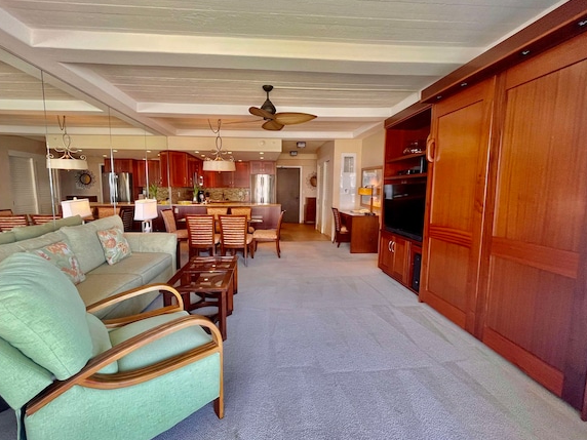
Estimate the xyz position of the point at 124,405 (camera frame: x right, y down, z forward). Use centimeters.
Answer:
(-75, 82, 109)

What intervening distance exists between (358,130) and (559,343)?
484 centimetres

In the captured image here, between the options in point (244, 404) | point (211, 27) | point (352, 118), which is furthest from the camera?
point (352, 118)

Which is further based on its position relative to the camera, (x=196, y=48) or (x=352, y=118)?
(x=352, y=118)

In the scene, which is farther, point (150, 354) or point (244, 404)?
point (244, 404)

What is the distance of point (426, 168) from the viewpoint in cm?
316

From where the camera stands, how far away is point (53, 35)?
1983 mm

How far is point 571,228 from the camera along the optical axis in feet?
5.34

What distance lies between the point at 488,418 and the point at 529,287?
93cm

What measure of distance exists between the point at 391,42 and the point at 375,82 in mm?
804

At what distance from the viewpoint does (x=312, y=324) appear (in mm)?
2474

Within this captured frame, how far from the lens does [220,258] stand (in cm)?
303

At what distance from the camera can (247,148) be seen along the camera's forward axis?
6131 mm

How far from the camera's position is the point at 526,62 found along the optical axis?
186 centimetres

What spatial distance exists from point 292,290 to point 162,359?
212 centimetres

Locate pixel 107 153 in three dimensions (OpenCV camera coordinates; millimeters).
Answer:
(-4510, -1612, 5866)

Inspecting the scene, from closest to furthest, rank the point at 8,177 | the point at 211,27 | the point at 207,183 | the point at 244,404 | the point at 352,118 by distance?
1. the point at 244,404
2. the point at 211,27
3. the point at 8,177
4. the point at 352,118
5. the point at 207,183

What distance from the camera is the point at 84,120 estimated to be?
457 cm

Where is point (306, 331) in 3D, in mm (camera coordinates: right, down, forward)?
(110, 1026, 2349)

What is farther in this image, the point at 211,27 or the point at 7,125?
the point at 7,125

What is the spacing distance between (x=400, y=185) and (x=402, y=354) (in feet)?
7.74

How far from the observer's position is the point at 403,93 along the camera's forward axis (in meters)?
3.62

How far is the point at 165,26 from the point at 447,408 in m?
3.37
